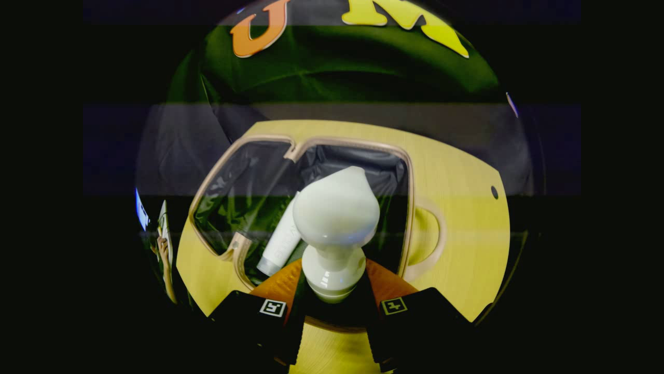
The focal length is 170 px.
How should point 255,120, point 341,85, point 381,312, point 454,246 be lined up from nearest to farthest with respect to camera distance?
1. point 381,312
2. point 454,246
3. point 341,85
4. point 255,120

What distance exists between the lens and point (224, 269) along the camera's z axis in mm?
277

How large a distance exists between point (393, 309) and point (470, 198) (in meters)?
0.39

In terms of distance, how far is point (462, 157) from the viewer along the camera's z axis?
0.37 meters

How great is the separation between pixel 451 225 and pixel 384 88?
47.5 centimetres

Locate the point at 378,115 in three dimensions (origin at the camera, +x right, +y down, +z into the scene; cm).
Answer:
(17.2, -34.1, 50.2)

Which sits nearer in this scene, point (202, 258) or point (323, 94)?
point (202, 258)

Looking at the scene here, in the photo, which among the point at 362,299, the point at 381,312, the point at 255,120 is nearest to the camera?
the point at 381,312

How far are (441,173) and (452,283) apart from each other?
289 millimetres

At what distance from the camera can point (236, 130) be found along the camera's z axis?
1.764 feet

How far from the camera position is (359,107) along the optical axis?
487 mm

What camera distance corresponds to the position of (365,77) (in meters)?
0.37

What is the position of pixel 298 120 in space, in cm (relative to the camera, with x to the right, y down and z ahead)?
(-10.1, -31.9, 51.4)

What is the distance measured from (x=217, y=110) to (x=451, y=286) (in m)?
0.88

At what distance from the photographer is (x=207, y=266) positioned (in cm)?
27.8

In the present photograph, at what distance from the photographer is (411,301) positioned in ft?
0.21

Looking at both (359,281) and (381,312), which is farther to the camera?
(359,281)

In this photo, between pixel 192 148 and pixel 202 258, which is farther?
pixel 192 148

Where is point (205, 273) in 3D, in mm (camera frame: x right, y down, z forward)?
(-272, 177, 269)

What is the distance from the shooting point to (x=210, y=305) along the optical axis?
8.94 inches

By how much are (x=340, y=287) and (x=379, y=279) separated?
0.088ft

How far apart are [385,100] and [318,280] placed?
58.2 centimetres

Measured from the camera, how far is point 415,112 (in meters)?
0.43
